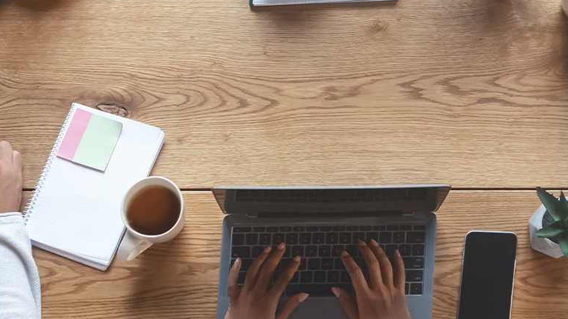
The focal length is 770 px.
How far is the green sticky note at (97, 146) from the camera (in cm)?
116.5
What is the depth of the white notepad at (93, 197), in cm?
115.0
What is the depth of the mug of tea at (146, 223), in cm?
110.4
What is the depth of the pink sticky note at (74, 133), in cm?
117.2
